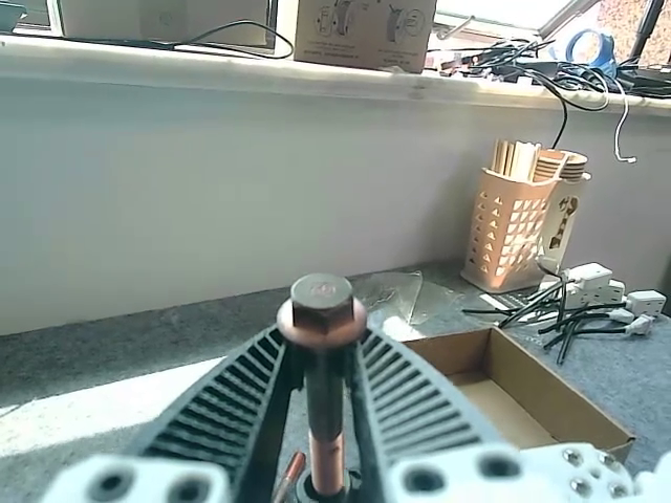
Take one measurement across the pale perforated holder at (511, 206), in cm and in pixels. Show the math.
Actual size ≈ 15.3 cm
Edges: (499, 293), (516, 181)
Apparent size = √((516 - 499)² + (293 - 181)²) = 113 px
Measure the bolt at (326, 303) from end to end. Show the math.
Actual size ≈ 1.6 cm
Edges: (292, 305), (353, 302)
Apparent size = √((353 - 292)² + (305 - 302)²) = 61 px
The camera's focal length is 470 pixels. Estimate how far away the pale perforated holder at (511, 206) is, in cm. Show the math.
Distance = focal length × actual size / apparent size = 470 × 15.3 / 113 = 63.6 cm
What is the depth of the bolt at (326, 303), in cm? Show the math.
Distance = focal length × actual size / apparent size = 470 × 1.6 / 61 = 12.3 cm
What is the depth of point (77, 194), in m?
0.445
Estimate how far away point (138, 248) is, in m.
0.494
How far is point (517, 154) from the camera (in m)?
0.638
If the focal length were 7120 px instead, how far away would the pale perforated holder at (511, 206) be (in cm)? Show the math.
Distance = focal length × actual size / apparent size = 7120 × 15.3 / 113 = 964.0 cm
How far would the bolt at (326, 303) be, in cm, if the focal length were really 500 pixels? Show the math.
Distance = focal length × actual size / apparent size = 500 × 1.6 / 61 = 13.1 cm
